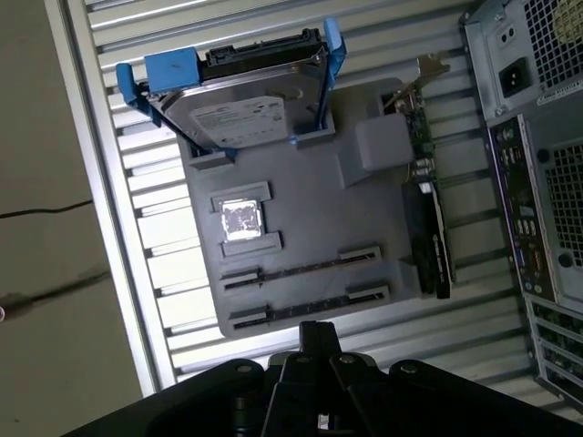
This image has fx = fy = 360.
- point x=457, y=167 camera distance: 34 cm
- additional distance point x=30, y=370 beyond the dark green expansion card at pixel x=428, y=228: 80 cm
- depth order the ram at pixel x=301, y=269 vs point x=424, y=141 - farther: the ram at pixel x=301, y=269
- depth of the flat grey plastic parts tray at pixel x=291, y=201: 33 cm
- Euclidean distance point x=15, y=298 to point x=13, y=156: 86 cm
